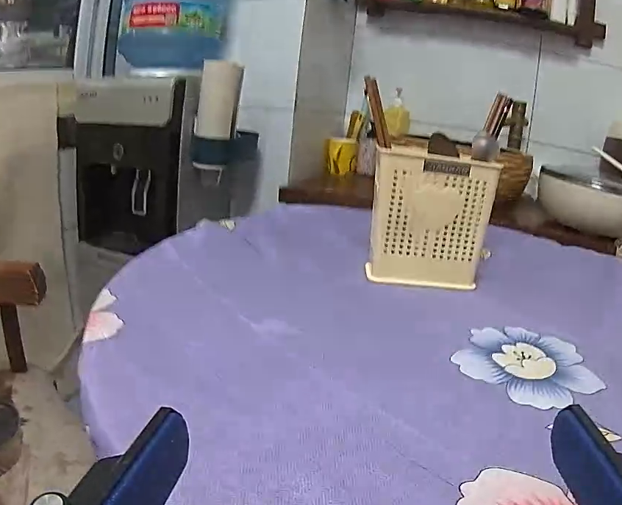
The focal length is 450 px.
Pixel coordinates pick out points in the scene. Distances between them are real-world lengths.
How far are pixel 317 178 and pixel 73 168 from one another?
649mm

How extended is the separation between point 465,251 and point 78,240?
96.7 centimetres

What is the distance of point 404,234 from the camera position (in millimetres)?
504

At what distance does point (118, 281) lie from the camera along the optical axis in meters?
0.47

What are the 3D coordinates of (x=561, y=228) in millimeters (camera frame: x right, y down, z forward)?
(554, -61, 898)

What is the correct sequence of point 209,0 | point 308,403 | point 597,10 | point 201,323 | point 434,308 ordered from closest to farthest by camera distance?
point 308,403, point 201,323, point 434,308, point 209,0, point 597,10

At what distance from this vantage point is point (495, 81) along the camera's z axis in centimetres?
123.4

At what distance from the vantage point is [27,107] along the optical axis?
0.85 meters

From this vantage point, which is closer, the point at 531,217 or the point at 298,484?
the point at 298,484

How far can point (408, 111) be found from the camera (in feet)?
4.45

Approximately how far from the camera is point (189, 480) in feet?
0.72

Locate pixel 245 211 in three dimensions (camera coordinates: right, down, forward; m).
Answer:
(-0.177, -0.110, 1.199)

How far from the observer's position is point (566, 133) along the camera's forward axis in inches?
47.01

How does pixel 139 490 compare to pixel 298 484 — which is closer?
pixel 139 490

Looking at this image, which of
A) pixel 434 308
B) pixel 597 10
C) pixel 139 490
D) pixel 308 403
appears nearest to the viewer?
pixel 139 490

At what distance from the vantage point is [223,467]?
232 millimetres

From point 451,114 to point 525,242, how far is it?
72.0 cm

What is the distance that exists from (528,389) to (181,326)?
297mm

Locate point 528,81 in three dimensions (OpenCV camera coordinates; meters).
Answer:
(0.647, -0.536, 1.195)

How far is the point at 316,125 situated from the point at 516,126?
1.874 feet

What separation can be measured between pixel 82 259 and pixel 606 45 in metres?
1.62

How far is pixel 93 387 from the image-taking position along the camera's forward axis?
0.958 feet

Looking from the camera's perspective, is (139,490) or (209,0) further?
(209,0)
